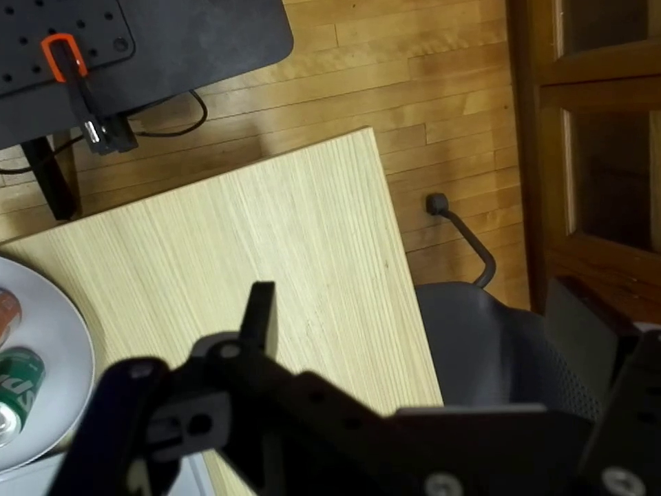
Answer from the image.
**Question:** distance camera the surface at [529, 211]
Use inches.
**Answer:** About 58.5 in.

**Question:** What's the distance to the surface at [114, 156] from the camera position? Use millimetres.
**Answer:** About 1203 mm.

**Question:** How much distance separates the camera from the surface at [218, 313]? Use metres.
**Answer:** About 0.608 m.

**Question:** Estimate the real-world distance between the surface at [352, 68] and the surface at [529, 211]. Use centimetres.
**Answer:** About 66.3 cm.

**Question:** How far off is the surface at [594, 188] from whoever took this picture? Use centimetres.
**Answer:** About 122.5 cm.

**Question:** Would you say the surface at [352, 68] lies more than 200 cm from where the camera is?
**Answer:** No.

